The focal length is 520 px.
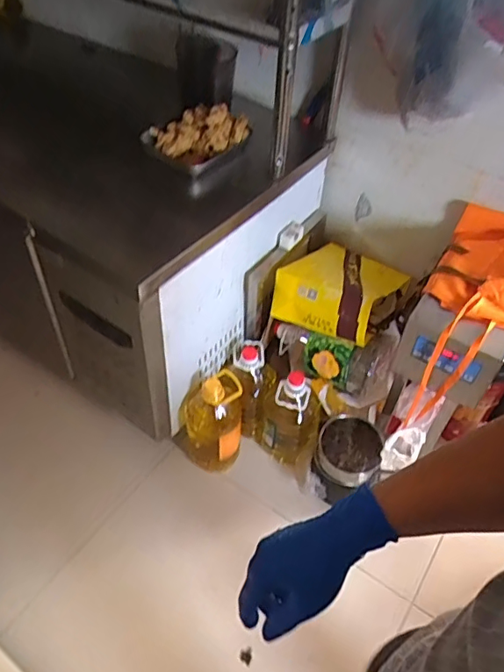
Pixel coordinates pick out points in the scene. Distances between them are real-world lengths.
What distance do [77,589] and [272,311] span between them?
0.945 m

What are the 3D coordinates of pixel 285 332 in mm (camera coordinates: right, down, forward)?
(103, -12, 1598)

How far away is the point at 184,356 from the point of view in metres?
1.466

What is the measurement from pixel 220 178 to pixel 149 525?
97.2cm

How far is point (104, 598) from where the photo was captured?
1380 millimetres

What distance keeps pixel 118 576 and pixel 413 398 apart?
0.928 meters

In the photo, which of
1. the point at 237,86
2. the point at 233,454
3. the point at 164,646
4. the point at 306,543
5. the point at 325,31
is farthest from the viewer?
the point at 233,454

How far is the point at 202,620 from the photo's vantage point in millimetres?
1316

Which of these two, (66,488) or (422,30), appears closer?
(422,30)

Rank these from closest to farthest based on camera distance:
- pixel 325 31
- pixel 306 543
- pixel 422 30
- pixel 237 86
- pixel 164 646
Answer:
pixel 306 543 → pixel 422 30 → pixel 325 31 → pixel 164 646 → pixel 237 86

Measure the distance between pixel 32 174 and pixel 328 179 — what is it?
2.861 feet

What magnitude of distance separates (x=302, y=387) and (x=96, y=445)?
69.4 centimetres

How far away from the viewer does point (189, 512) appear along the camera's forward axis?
1.543 meters

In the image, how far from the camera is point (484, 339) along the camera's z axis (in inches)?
46.28

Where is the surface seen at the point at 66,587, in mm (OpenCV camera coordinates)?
(-524, 710, 1481)

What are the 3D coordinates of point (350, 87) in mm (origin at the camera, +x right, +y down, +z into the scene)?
(238, -601, 1266)

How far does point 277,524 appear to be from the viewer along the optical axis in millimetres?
1581

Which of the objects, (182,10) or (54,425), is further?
(54,425)

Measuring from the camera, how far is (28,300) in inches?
78.29

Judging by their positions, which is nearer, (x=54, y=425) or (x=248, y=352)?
(x=248, y=352)

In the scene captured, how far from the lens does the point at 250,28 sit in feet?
3.456

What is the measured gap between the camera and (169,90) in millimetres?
1527

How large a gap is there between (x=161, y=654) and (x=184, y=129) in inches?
50.87
